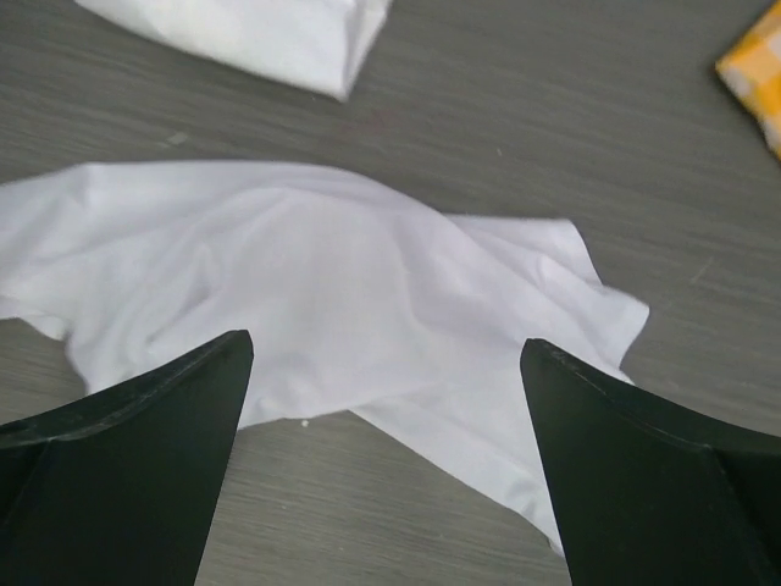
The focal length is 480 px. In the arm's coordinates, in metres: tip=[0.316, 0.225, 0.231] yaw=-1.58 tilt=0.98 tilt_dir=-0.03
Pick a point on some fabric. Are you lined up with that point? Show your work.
Fabric: at (392, 310)
Where the gripper would land if it went straight down: (378, 345)
Offset right in the image ~ 0.010 m
Offset up in the image ~ 0.026 m
Image right, in the arm's axes = (cos(yaw), sin(yaw)) = (cos(-1.58), sin(-1.58)) = (-0.009, -1.000)
Image up, in the arm's axes = (-sin(yaw), cos(yaw)) = (1.000, -0.009)
Move = offset right * image right + offset up * image up = 0.010 * (-0.009, -1.000) + 0.026 * (1.000, -0.009) = (0.026, -0.010) m
New position = tip + move = (0.316, 0.225) + (0.026, -0.010) = (0.342, 0.215) m
Distance to move = sqrt(0.026**2 + (-0.010)**2) = 0.028 m
Lined up (within 0.02 m)? 0.028 >= 0.02, so no
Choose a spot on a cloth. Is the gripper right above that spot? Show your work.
Cloth: at (749, 70)
Where the gripper would land if it went straight down: (378, 345)
Offset right in the image ~ 0.283 m
Offset up in the image ~ 0.215 m
Image right, in the arm's axes = (cos(yaw), sin(yaw)) = (cos(-1.58), sin(-1.58)) = (-0.009, -1.000)
Image up, in the arm's axes = (-sin(yaw), cos(yaw)) = (1.000, -0.009)
Move = offset right * image right + offset up * image up = 0.283 * (-0.009, -1.000) + 0.215 * (1.000, -0.009) = (0.212, -0.285) m
New position = tip + move = (0.316, 0.225) + (0.212, -0.285) = (0.528, -0.060) m
Distance to move = sqrt(0.212**2 + (-0.285)**2) = 0.355 m
Lined up (within 0.02 m)? 0.355 >= 0.02, so no
